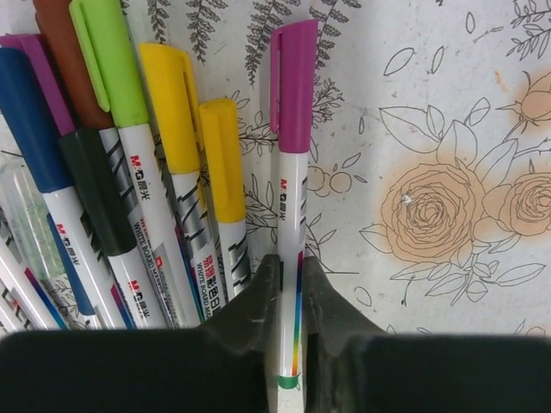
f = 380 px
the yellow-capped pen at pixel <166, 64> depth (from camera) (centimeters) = 12
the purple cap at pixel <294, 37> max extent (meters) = 0.04
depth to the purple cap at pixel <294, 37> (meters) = 0.12
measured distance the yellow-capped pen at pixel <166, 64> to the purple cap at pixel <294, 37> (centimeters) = 4
